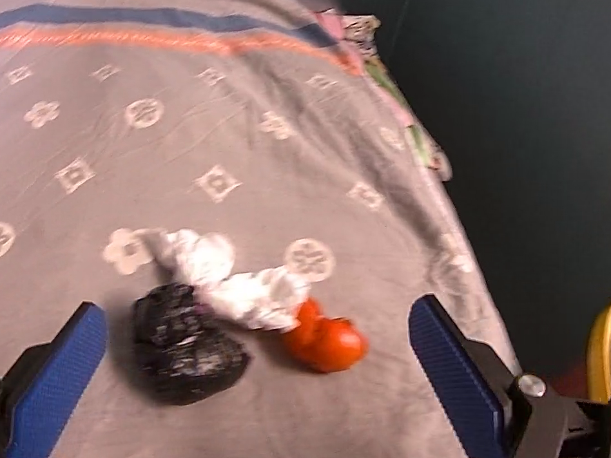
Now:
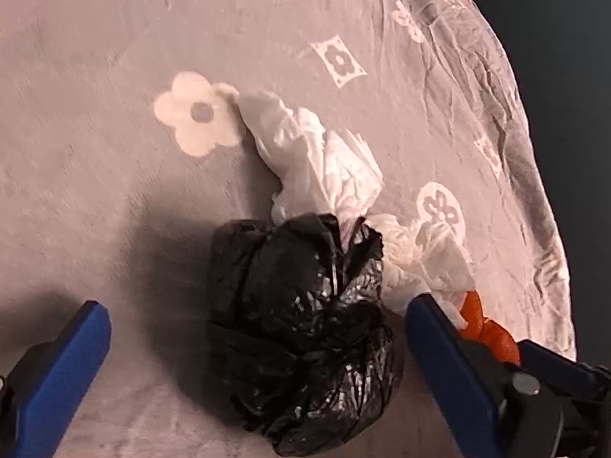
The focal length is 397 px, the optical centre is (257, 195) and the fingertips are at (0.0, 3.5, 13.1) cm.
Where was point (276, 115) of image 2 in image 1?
[161, 241]
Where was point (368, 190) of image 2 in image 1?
[220, 264]
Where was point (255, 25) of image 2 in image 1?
[155, 183]
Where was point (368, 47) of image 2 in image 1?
[241, 162]
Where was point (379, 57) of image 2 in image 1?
[251, 165]
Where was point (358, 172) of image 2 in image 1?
[213, 256]
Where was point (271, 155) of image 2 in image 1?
[165, 262]
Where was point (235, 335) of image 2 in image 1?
[141, 347]
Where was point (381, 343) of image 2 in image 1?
[220, 340]
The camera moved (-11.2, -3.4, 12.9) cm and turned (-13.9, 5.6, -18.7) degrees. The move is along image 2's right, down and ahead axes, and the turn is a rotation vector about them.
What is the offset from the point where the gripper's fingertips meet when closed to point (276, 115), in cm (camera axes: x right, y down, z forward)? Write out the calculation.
Same point in image 1: (161, 241)
Lens distortion: small
With the camera's turn undone = (161, 241) rotated by (13.9, -5.6, 18.7) degrees = (124, 105)
Parallax in x = 124 - 276 = -152 px
Pixels from centre = 124 - 257 = -133 px
Depth = (focal length · move right - pixels from centre · move ahead) / parallax = (397 · (-11.2) - (-133) · 12.9) / (-152) = (-4446.4 - (-1715.7)) / (-152) = -2730.7 / (-152) = 18.0 cm
Right of the camera = (x - centre x) · depth / focal length = (276 - 257) · 18.0 / 397 = 0.9 cm
Down from the camera = (y - centre y) · depth / focal length = (115 - 195) · 18.0 / 397 = -3.6 cm
Offset = (right, down, depth) - fingertips = (0.9, -3.6, 18.0) - (0.0, 3.5, 13.1) = (0.9, -7.1, 4.9) cm
Between the fingers? no
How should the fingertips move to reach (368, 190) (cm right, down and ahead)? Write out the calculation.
Same point in image 1: (220, 264)
Lens distortion: small
With the camera's turn undone = (220, 264) rotated by (13.9, -5.6, 18.7) degrees = (177, 147)
Parallax in x = 177 - 368 = -191 px
Pixels from centre = 177 - 257 = -80 px
Depth = (focal length · move right - pixels from centre · move ahead) / parallax = (397 · (-11.2) - (-80) · 12.9) / (-191) = (-4446.4 - (-1032)) / (-191) = -3414.4 / (-191) = 17.9 cm
Right of the camera ≈ 5.2 cm
Down from the camera ≈ -0.2 cm
Offset = (right, down, depth) - fingertips = (5.2, -0.2, 17.9) - (0.0, 3.5, 13.1) = (5.2, -3.7, 4.8) cm
Between the fingers? no
